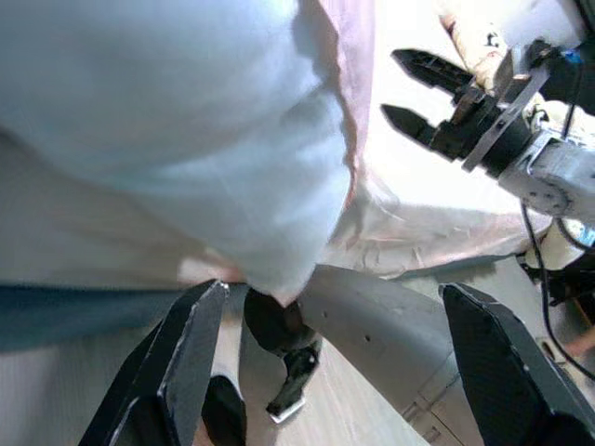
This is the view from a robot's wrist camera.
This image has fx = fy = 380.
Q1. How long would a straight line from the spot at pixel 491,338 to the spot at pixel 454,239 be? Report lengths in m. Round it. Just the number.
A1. 0.66

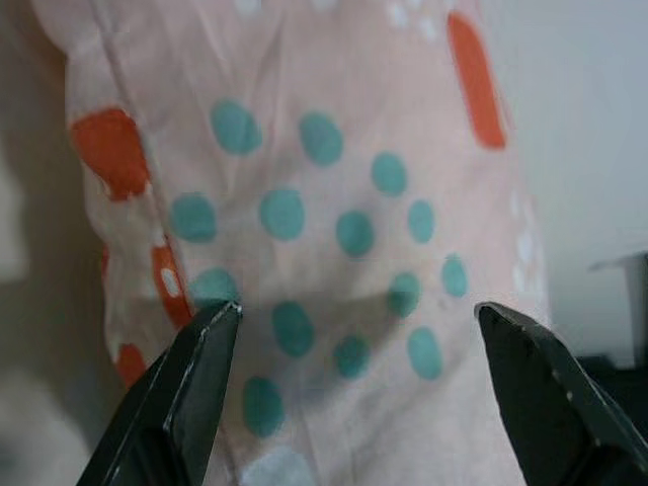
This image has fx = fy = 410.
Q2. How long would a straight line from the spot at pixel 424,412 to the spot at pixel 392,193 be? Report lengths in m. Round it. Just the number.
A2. 0.07

